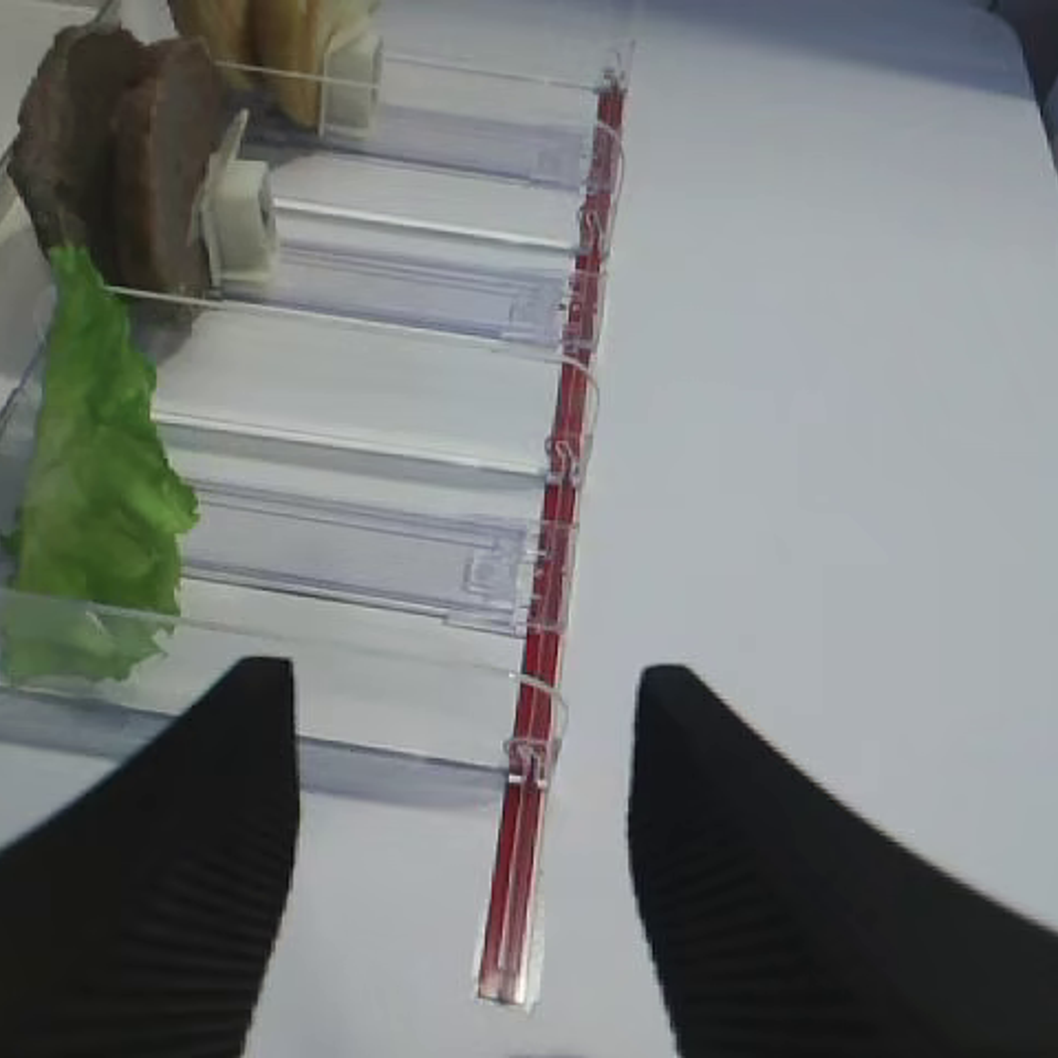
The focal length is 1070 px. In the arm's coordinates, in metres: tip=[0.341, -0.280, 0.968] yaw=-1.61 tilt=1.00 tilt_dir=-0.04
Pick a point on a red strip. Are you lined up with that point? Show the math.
Red strip: pixel (525, 799)
Where the gripper would land if lowered vertically: (465, 1013)
Offset right in the image ≈ 0.016 m
Offset up in the image ≈ 0.054 m
Image right, in the arm's axes = (cos(yaw), sin(yaw)) = (cos(-1.61), sin(-1.61)) = (-0.039, -0.999)
Image up, in the arm's axes = (-sin(yaw), cos(yaw)) = (0.999, -0.039)
Move = offset right × image right + offset up × image up = 0.016 × (-0.039, -0.999) + 0.054 × (0.999, -0.039) = (0.053, -0.018) m
New position = tip + move = (0.341, -0.280) + (0.053, -0.018) = (0.394, -0.298) m
Distance to move = √(0.053² + (-0.018)²) = 0.056 m
Lined up (within 0.02 m)? 0.056 ≥ 0.02, so no
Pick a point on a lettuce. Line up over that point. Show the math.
Lettuce: pixel (109, 512)
Where the gripper would land if lowered vertically: (465, 1013)
Offset right in the image ≈ -0.090 m
Offset up in the image ≈ 0.102 m
Image right, in the arm's axes = (cos(yaw), sin(yaw)) = (cos(-1.61), sin(-1.61)) = (-0.039, -0.999)
Image up, in the arm's axes = (-sin(yaw), cos(yaw)) = (0.999, -0.039)
Move = offset right × image right + offset up × image up = -0.090 × (-0.039, -0.999) + 0.102 × (0.999, -0.039) = (0.105, 0.086) m
New position = tip + move = (0.341, -0.280) + (0.105, 0.086) = (0.446, -0.194) m
Distance to move = √(0.105² + 0.086²) = 0.136 m
Lined up before moving (within 0.02 m)? 0.136 ≥ 0.02, so no
